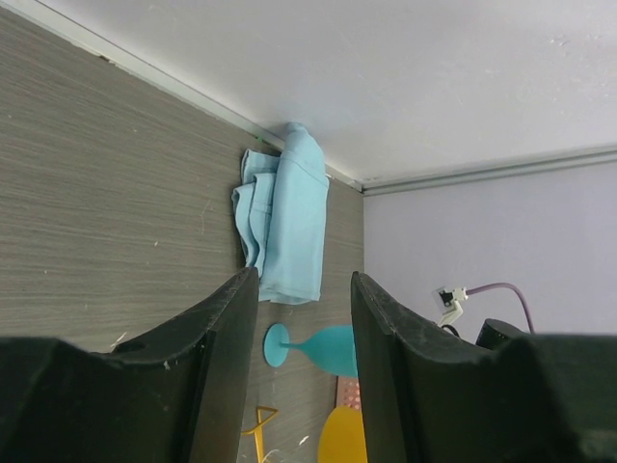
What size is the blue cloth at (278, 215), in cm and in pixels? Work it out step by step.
Physical size ≈ 26.5 cm
Opposite edges: (272, 301), (283, 150)
Apparent size = √((283 - 272)² + (301 - 150)²) = 151 px
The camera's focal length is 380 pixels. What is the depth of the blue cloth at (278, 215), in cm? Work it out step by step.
Distance = focal length × physical size / apparent size = 380 × 26.5 / 151 = 66.7 cm
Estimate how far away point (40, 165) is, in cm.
38.3
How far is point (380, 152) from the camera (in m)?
0.846
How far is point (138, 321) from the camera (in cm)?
46.1
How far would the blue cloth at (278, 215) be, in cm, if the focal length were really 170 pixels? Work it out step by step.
Distance = focal length × physical size / apparent size = 170 × 26.5 / 151 = 29.8 cm
